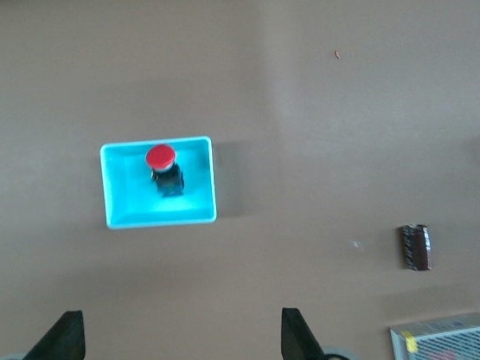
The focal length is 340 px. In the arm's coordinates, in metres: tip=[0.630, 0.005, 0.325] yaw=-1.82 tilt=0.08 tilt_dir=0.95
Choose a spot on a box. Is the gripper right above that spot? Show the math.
Box: pixel (199, 196)
Where the gripper would land: (215, 218)
Gap right in the image ≈ -0.023 m
Gap up in the image ≈ 0.033 m
Image right, in the arm's axes = (cos(yaw), sin(yaw)) = (cos(-1.82), sin(-1.82)) = (-0.247, -0.969)
Image up, in the arm's axes = (-sin(yaw), cos(yaw)) = (0.969, -0.247)
Move = gap right × image right + gap up × image up = -0.023 × (-0.247, -0.969) + 0.033 × (0.969, -0.247) = (0.038, 0.014) m
Goal = tip + move = (0.630, 0.005) + (0.038, 0.014) = (0.668, 0.019) m
Length of the move = √(0.038² + 0.014²) = 0.040 m
Lined up (within 0.02 m)? 0.040 ≥ 0.02, so no
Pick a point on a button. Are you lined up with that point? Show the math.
Button: pixel (162, 157)
Where the gripper would land: (215, 218)
Gap right in the image ≈ -0.062 m
Gap up in the image ≈ 0.089 m
Image right, in the arm's axes = (cos(yaw), sin(yaw)) = (cos(-1.82), sin(-1.82)) = (-0.247, -0.969)
Image up, in the arm's axes = (-sin(yaw), cos(yaw)) = (0.969, -0.247)
Move = gap right × image right + gap up × image up = -0.062 × (-0.247, -0.969) + 0.089 × (0.969, -0.247) = (0.102, 0.038) m
Goal = tip + move = (0.630, 0.005) + (0.102, 0.038) = (0.732, 0.043) m
Length of the move = √(0.102² + 0.038²) = 0.109 m
Lined up (within 0.02 m)? 0.109 ≥ 0.02, so no
